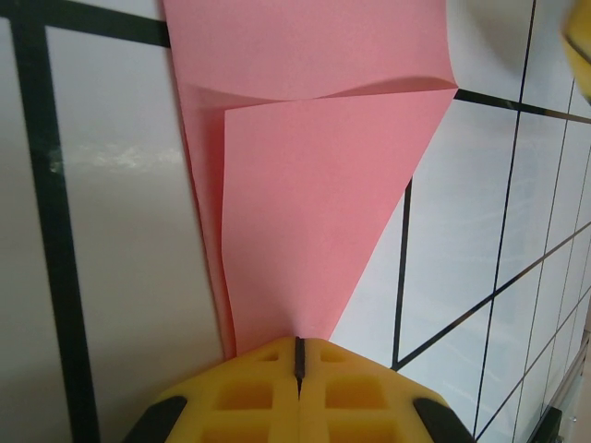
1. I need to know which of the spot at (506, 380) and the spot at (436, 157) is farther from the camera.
The spot at (506, 380).
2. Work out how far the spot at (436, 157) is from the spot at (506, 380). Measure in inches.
8.2 inches.
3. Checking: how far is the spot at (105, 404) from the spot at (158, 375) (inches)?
0.4 inches.
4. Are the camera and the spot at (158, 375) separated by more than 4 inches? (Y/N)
N.
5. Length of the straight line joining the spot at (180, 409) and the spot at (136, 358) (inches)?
0.5 inches.
